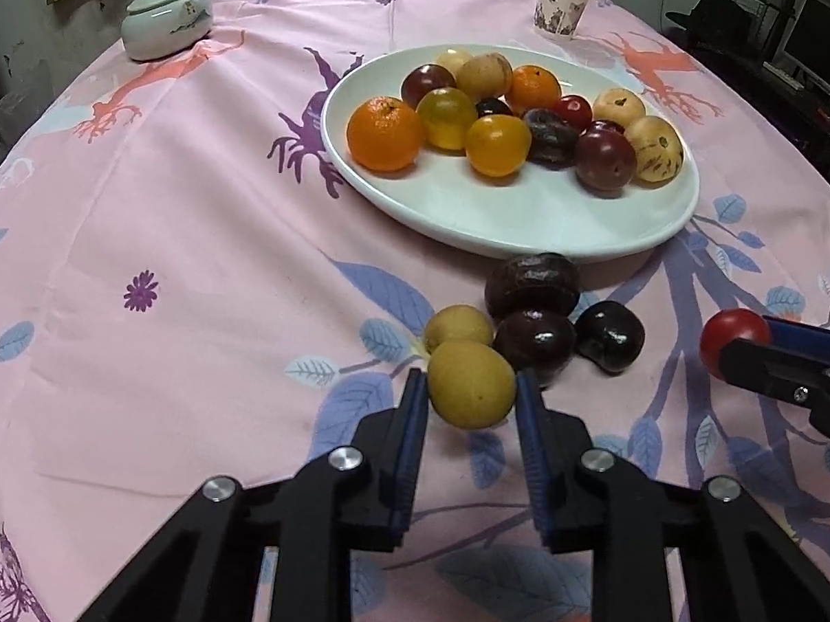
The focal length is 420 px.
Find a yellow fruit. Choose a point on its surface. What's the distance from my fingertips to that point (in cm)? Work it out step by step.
Where the fingertips would meet: pixel (469, 382), depth ≈ 13.1 cm
Yellow fruit: pixel (471, 383), depth ≈ 11.3 cm
Forward = object depth − fingertip depth = 11.3 − 13.1 = -1.8 cm
Right of the fingertips ≈ 0.1 cm
Down from the fingertips ≈ -0.4 cm
Straight-line distance = √(forward² + right² + down²) = √((-1.8)² + 0.1² + (-0.4)²) = 1.8 cm
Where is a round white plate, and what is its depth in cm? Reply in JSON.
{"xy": [540, 209], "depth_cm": 24.7}
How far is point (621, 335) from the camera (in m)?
0.177
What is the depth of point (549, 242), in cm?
22.9
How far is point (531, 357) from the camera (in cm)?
16.2
